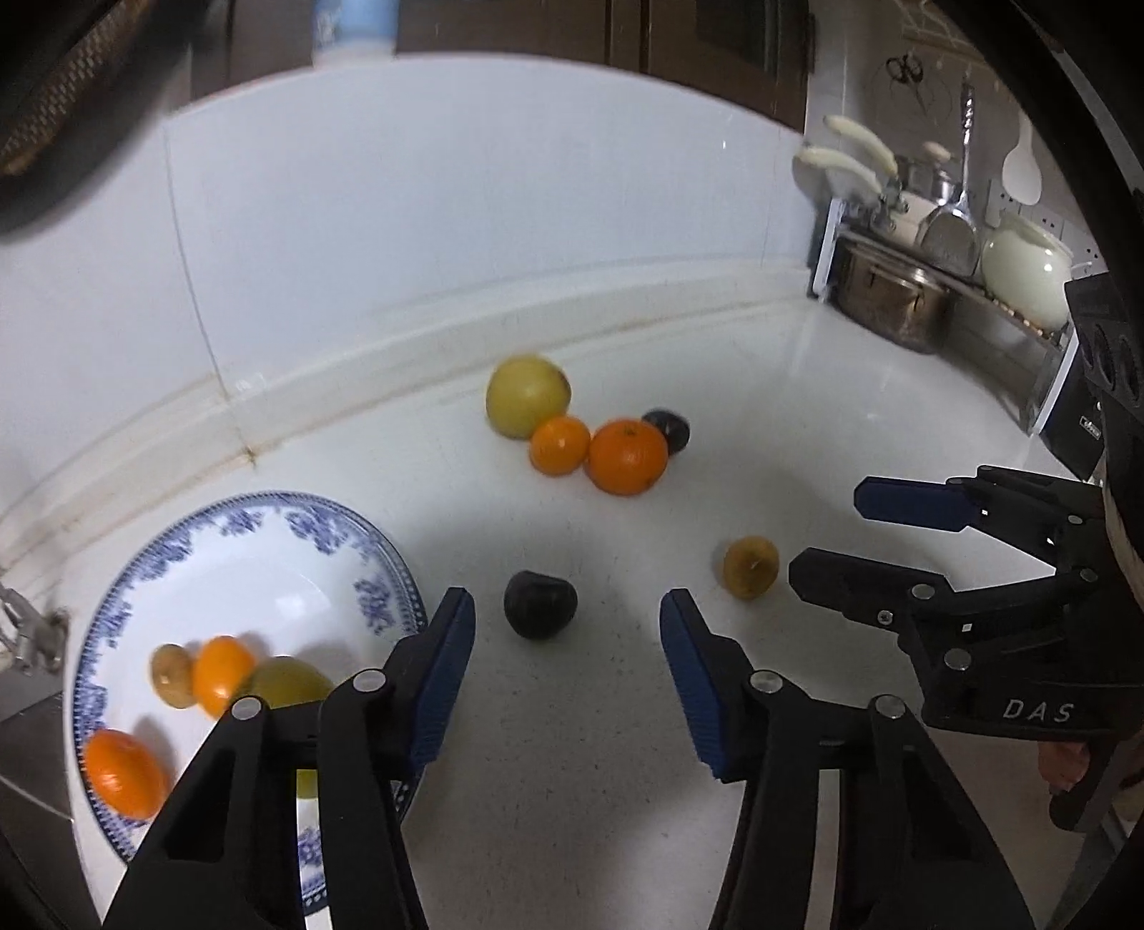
The smaller orange at column 224, row 663 and the small orange at column 629, row 450: which of them is farther from the lens?
Answer:
the small orange
Which of the green-yellow fruit at column 530, row 392 and the blue-patterned white plate at column 287, row 573 is at the greater distance from the camera?
Answer:
the green-yellow fruit
How wide must the gripper open to fit around the small orange at column 629, row 450?
Answer:
1.6 inches
